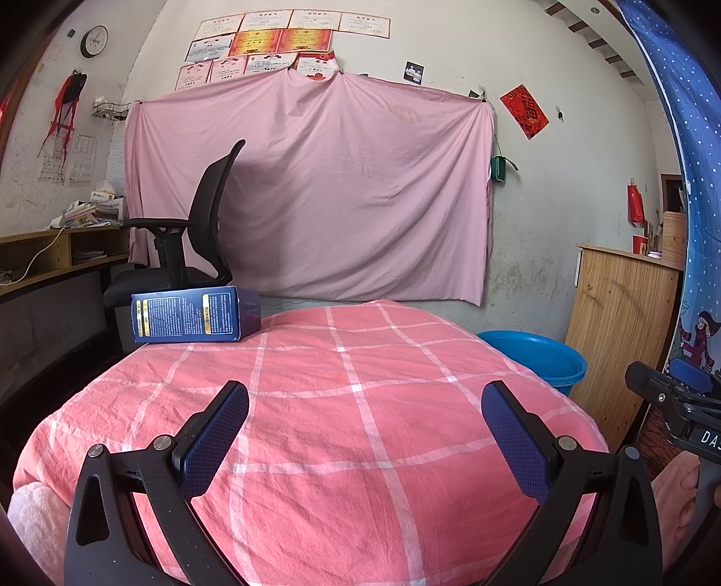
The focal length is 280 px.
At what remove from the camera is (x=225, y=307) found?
32.6cm

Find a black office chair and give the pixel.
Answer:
(198, 225)

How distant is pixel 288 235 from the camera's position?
113.4cm

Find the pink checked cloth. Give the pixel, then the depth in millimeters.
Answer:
(342,405), 234 millimeters

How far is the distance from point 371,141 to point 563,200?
4.263ft

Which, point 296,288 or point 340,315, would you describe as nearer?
point 340,315

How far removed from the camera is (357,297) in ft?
4.149

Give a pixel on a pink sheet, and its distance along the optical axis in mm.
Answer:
[315, 189], 1111 mm

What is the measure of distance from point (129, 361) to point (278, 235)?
951 mm

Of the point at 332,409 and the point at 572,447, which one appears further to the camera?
the point at 332,409

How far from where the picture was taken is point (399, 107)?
1.063 m

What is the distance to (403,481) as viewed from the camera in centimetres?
15.1

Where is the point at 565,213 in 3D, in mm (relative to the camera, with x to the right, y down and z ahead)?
(1337, -594, 1382)

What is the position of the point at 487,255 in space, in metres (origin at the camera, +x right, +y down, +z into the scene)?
(0.630, -0.245, 1.279)

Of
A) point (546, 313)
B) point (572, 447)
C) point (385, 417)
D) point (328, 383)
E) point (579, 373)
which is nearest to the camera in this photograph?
point (572, 447)

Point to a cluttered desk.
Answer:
(59, 252)

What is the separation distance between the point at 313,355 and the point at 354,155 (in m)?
1.067

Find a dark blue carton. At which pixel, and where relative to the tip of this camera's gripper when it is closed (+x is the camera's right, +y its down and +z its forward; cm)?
[192,315], offset (-22.6, -1.9, 18.8)

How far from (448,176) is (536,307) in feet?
3.279

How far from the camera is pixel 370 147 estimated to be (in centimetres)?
110.5

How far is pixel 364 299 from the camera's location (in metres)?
1.274

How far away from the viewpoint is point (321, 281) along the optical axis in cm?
120.7
